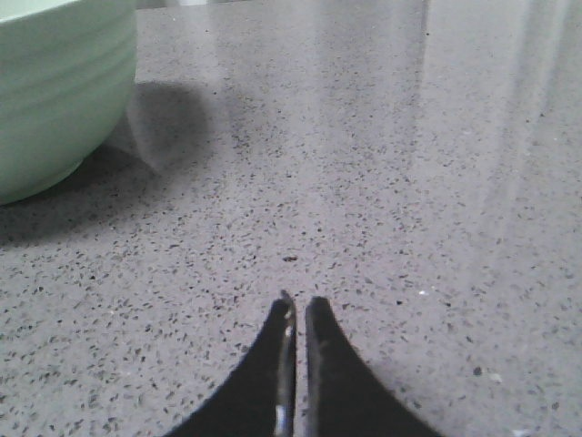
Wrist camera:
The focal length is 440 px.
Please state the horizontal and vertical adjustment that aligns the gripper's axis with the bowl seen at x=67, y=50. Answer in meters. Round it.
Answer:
left 0.09, then up 0.07
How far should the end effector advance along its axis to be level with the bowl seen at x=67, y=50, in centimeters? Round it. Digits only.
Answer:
10
